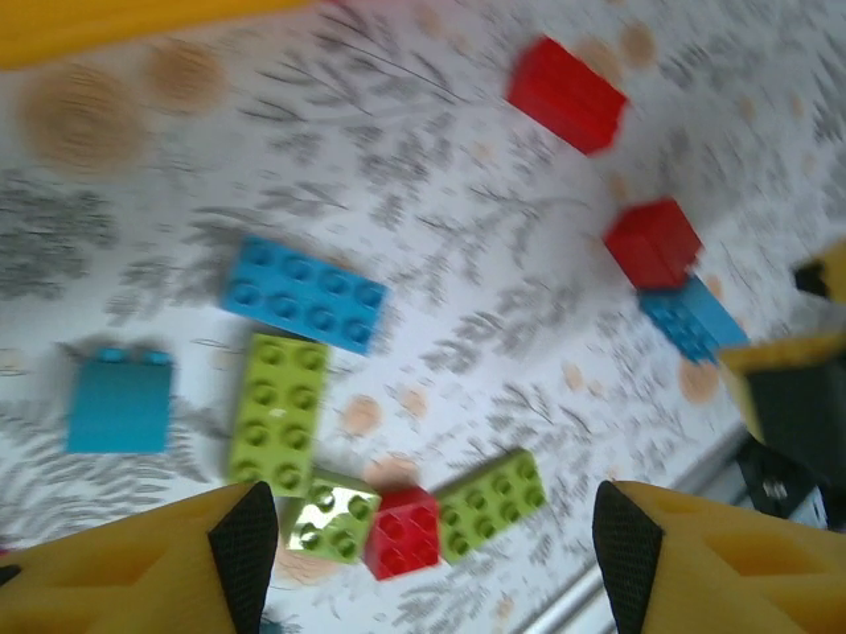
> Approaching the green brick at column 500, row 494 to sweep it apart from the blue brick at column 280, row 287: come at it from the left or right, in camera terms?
left
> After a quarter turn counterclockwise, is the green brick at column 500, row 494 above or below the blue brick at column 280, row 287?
above
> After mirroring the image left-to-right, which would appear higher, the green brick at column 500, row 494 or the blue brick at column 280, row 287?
the blue brick
